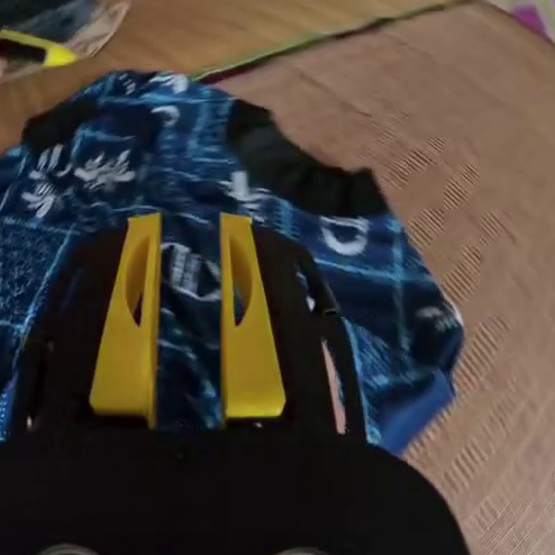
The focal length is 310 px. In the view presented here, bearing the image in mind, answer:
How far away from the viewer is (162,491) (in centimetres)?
4.5

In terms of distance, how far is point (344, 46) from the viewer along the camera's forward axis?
1.719ft

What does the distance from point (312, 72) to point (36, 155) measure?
18.12 inches

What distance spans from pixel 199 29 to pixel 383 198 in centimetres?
53.5

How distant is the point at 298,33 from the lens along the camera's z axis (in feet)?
1.734

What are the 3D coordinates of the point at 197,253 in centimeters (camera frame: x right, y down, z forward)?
(-7.8, -2.3, 30.3)

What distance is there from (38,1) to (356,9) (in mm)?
766

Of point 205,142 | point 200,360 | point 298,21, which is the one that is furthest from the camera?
point 298,21

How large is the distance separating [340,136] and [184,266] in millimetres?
276

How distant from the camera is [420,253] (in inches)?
13.44

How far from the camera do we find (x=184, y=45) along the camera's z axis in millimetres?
483

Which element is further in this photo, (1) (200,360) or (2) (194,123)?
(2) (194,123)

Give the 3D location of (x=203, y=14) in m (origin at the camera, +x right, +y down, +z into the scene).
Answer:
(-0.140, -0.610, 0.561)

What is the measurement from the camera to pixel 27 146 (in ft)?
1.040

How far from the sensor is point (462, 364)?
293 mm

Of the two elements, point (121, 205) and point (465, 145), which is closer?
point (121, 205)

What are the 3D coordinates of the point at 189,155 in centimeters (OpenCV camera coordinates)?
(-10.4, -14.7, 35.4)

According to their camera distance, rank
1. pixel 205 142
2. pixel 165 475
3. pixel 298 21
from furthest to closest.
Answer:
pixel 298 21 > pixel 205 142 > pixel 165 475

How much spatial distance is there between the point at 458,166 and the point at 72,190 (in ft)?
1.707

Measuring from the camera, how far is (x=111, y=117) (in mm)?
352

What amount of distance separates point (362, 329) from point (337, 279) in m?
0.053

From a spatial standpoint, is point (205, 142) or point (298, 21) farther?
point (298, 21)

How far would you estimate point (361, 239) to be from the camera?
0.327 m
